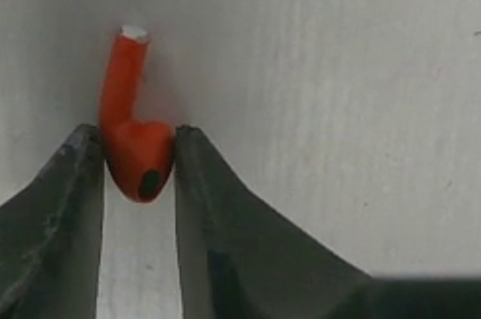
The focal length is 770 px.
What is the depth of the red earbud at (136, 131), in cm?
15.1
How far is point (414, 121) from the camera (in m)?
0.151
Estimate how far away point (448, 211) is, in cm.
15.9
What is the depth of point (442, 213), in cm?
15.9
